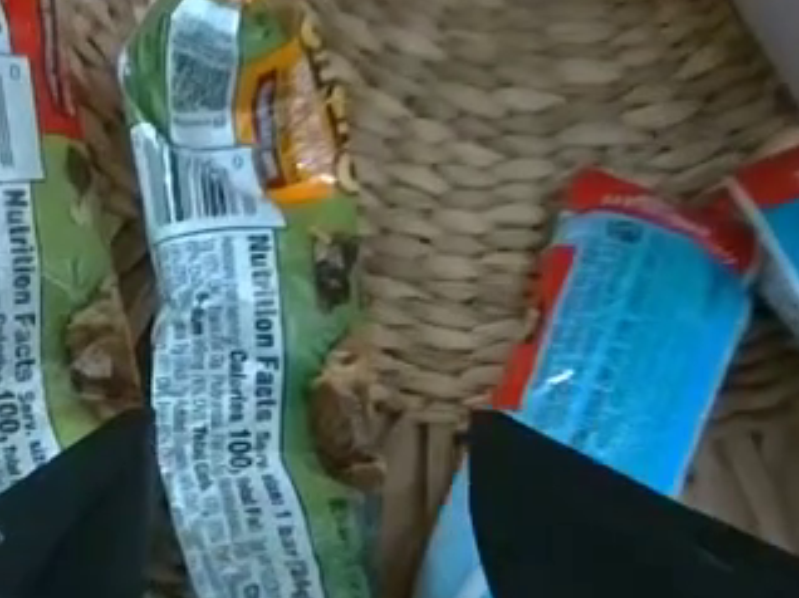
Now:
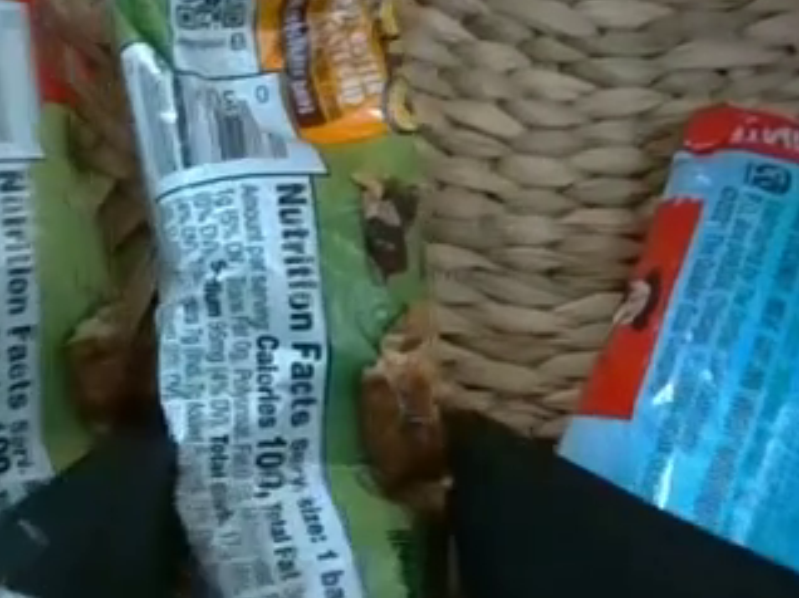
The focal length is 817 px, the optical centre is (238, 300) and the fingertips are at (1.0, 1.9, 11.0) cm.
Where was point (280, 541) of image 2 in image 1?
[248, 503]
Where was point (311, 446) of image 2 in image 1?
[271, 437]
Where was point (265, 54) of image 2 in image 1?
[240, 130]
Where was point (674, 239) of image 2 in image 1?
[556, 276]
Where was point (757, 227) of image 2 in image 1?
[615, 267]
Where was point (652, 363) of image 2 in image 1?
[535, 367]
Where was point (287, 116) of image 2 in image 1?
[257, 180]
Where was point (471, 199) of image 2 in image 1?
[408, 242]
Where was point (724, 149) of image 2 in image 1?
[596, 209]
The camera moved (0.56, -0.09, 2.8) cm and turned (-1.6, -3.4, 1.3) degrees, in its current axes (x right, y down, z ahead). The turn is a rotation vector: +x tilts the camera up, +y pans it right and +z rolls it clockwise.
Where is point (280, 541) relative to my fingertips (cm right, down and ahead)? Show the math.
Same point in image 1: (248, 503)
Lens distortion: small
Corrected for the turn = (248, 503) rotated by (1.6, 3.4, -1.3) degrees = (301, 479)
Parallax in y = 479 − 541 = -62 px
Pixels from centre = 479 − 300 = 179 px
Depth = (focal length × move down − pixels from centre × move ahead) / parallax = (817 × (-0.09) − 179 × 2.8) / (-62) = (-73.53 − 501.2) / (-62) = -574.73 / (-62) = 9.3 cm
Right of the camera = (x − centre x) × depth / focal length = (280 − 238) × 9.3 / 817 = 0.5 cm
Down from the camera = (y − centre y) × depth / focal length = (541 − 300) × 9.3 / 817 = 2.7 cm
From the fingertips = (right, down, depth) − fingertips = (0.5, 2.7, 9.3) − (1.0, 1.9, 11.0) = (-0.5, 0.8, -1.7) cm
Between the fingers? yes
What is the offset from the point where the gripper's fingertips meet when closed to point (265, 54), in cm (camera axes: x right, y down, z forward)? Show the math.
Same point in image 1: (240, 130)
Lens distortion: small
Corrected for the turn = (240, 130) rotated by (1.6, 3.4, -1.3) degrees = (285, 105)
Parallax in y = 105 − 54 = 51 px
Pixels from centre = 105 − 300 = -195 px
Depth = (focal length × move down − pixels from centre × move ahead) / parallax = (817 × (-0.09) − (-195) × 2.8) / 51 = (-73.53 − (-546)) / 51 = 472.47 / 51 = 9.3 cm
Right of the camera = (x − centre x) × depth / focal length = (265 − 238) × 9.3 / 817 = 0.3 cm
Down from the camera = (y − centre y) × depth / focal length = (54 − 300) × 9.3 / 817 = -2.8 cm
From the fingertips = (right, down, depth) − fingertips = (0.3, -2.8, 9.3) − (1.0, 1.9, 11.0) = (-0.7, -4.7, -1.7) cm
Between the fingers? no
